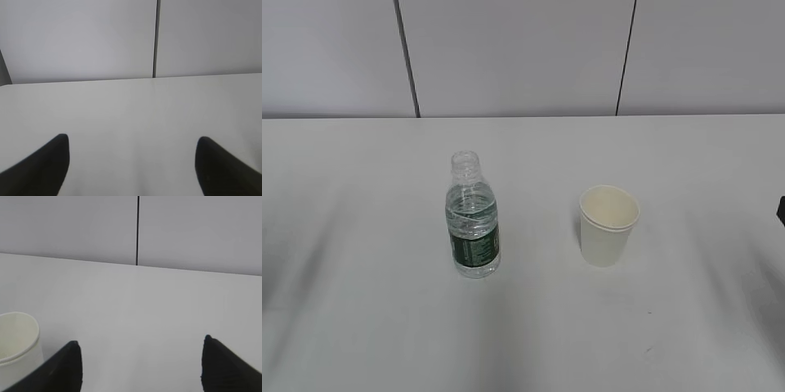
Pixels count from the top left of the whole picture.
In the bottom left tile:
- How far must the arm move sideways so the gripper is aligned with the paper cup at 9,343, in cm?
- Left by 15.6 cm.
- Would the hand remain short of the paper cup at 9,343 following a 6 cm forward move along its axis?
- Yes.
